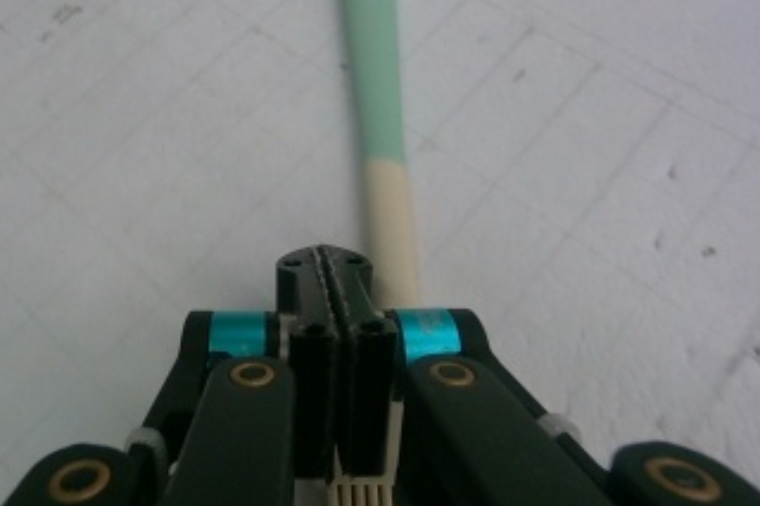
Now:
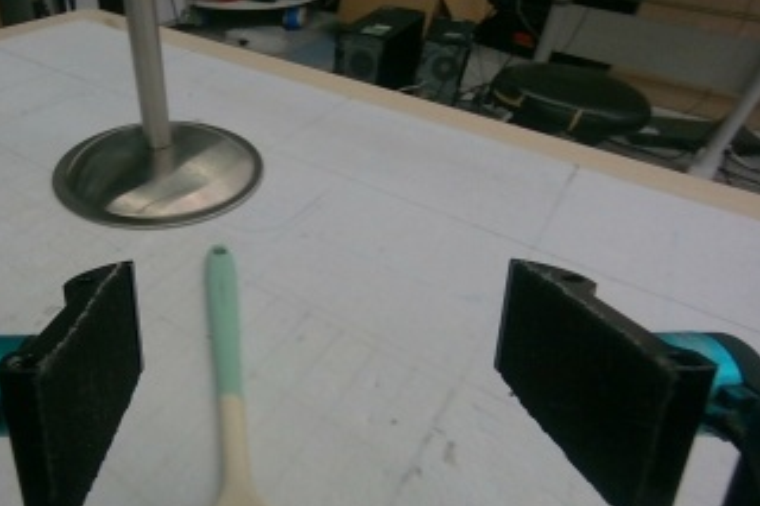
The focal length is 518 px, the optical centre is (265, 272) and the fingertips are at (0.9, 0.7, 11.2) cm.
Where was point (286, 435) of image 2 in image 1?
[494, 261]
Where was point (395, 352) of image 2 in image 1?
[711, 112]
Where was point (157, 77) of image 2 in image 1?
out of view
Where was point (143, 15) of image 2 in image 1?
out of view
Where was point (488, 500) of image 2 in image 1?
out of view
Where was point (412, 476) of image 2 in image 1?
[745, 361]
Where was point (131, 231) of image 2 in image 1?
out of view
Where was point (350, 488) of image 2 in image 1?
[619, 370]
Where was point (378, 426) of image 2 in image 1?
[677, 258]
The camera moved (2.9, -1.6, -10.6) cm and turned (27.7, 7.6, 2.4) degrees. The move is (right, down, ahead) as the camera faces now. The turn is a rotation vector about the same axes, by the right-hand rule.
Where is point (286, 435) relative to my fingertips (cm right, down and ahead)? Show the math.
In image 1: (494, 261)
Lens distortion: small
With the camera's turn undone = (494, 261) rotated by (-27.7, -7.6, -2.4) degrees = (440, 514)
Disparity in x = 440 - 286 = 154 px
Pixels from centre = 440 - 265 = 175 px
Depth = (focal length * move right - pixels from centre * move ahead) / disparity = (518 * 2.9 - 175 * (-10.6)) / 154 = (1502.2 - (-1855)) / 154 = 3357.2 / 154 = 21.8 cm
Right of the camera = (x - centre x) * depth / focal length = (286 - 265) * 21.8 / 518 = 0.9 cm
Down from the camera = (y - centre y) * depth / focal length = (435 - 272) * 21.8 / 518 = 6.9 cm
From the fingertips = (right, down, depth) - fingertips = (0.9, 6.9, 21.8) - (0.9, 0.7, 11.2) = (0.0, 6.2, 10.6) cm
Between the fingers? no
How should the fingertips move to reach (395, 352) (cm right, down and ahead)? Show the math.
In image 1: (711, 112)
Lens distortion: small
With the camera's turn undone = (711, 112) rotated by (-27.7, -7.6, -2.4) degrees = (590, 356)
Disparity in x = 590 - 395 = 195 px
Pixels from centre = 590 - 265 = 325 px
Depth = (focal length * move right - pixels from centre * move ahead) / disparity = (518 * 2.9 - 325 * (-10.6)) / 195 = (1502.2 - (-3445)) / 195 = 4947.2 / 195 = 25.4 cm
Right of the camera = (x - centre x) * depth / focal length = (395 - 265) * 25.4 / 518 = 6.4 cm
Down from the camera = (y - centre y) * depth / focal length = (352 - 272) * 25.4 / 518 = 3.9 cm
From the fingertips = (right, down, depth) - fingertips = (6.4, 3.9, 25.4) - (0.9, 0.7, 11.2) = (5.5, 3.2, 14.2) cm
Between the fingers? no
